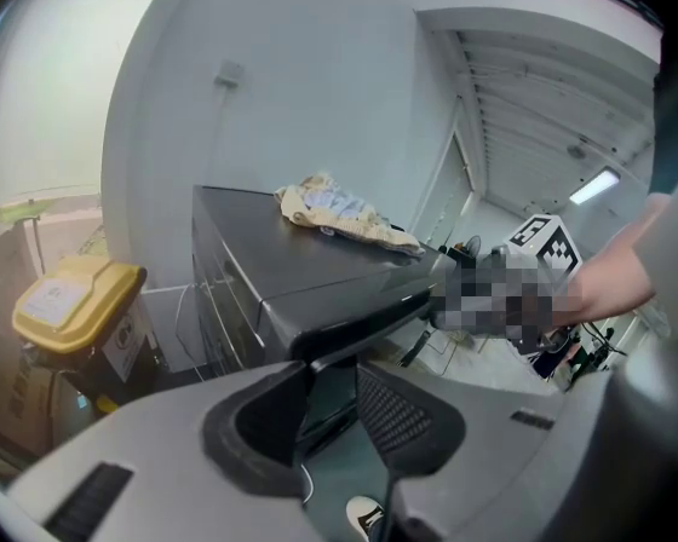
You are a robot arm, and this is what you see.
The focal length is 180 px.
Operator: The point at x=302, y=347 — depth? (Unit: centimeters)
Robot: Roughly 9.8 cm from the viewpoint.
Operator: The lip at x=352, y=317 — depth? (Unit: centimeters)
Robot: Roughly 11.7 cm from the viewpoint.
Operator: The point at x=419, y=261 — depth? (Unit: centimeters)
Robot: Roughly 32.5 cm from the viewpoint.
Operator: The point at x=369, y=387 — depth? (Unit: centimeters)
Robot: Roughly 8.3 cm from the viewpoint.
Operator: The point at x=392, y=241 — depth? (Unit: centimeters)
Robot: Roughly 30.7 cm from the viewpoint.
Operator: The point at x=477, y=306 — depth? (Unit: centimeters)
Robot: Roughly 16.9 cm from the viewpoint.
